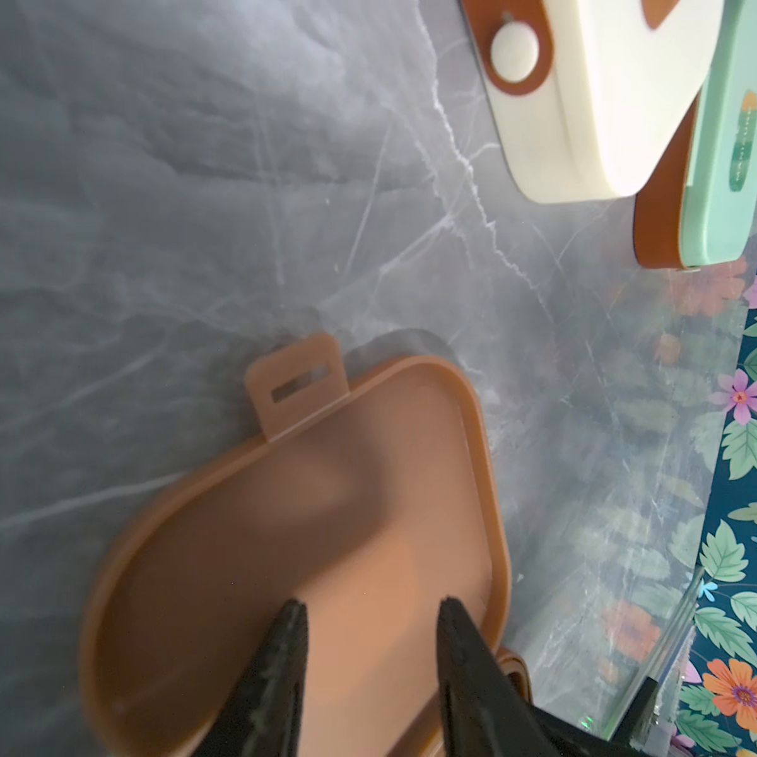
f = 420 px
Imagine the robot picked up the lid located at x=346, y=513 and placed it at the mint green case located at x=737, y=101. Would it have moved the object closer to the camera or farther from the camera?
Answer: farther
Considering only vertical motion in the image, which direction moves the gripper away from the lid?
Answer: down
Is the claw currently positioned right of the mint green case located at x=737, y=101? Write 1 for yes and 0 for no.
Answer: 0
